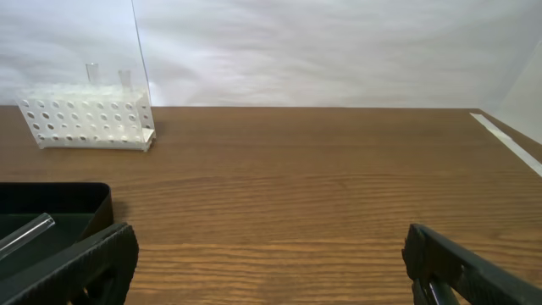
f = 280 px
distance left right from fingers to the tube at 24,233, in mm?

left: 277

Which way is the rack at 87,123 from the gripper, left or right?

left

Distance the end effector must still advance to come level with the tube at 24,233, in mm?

117

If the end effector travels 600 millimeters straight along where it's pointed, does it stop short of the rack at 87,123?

no

